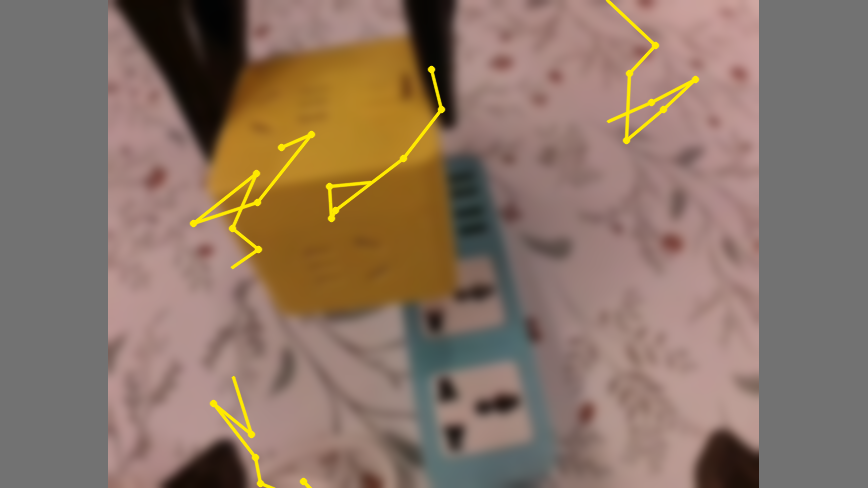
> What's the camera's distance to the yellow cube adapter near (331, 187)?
123 mm
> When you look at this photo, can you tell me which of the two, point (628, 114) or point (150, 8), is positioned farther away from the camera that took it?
point (628, 114)
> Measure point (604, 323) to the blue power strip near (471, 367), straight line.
74 mm
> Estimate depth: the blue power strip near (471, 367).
204 mm
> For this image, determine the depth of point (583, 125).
310 mm
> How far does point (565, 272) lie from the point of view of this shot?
256 mm
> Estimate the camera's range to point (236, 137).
132 mm
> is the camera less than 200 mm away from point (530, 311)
nope
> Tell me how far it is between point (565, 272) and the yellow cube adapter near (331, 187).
162 mm
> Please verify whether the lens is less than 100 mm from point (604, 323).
nope
